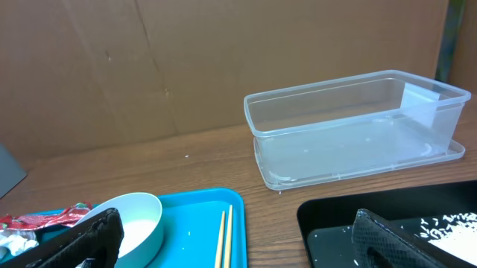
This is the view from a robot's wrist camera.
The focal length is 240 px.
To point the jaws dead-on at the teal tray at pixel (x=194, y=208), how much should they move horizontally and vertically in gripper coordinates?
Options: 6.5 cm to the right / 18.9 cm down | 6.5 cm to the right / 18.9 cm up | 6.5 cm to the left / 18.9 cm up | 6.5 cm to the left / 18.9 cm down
6.5 cm to the left / 18.9 cm down
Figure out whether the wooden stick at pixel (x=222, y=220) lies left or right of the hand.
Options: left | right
left
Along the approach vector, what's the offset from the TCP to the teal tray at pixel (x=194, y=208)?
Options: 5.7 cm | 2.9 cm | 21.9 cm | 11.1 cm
21.9 cm
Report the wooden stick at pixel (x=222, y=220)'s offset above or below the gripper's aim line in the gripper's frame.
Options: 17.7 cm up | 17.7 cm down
17.7 cm down
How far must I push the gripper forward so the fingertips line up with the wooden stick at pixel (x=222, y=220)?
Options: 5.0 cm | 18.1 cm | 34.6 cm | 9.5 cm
18.1 cm
